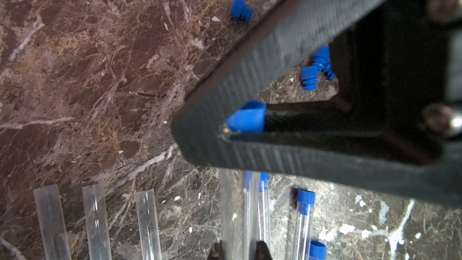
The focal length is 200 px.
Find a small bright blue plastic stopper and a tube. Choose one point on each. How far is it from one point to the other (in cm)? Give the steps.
Small bright blue plastic stopper: at (306, 197), depth ≈ 18.2 cm
Tube: at (48, 202), depth ≈ 17.0 cm
Offset across the image ≈ 22.2 cm
Depth offset = 18.2 - 17.0 = 1.2 cm
Straight-line distance = √(offset across the image² + depth offset²) = √(22.2² + 1.2²) = 22.2 cm
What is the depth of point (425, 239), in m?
0.20
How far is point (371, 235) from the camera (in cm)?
19.9
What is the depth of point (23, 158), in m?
0.17
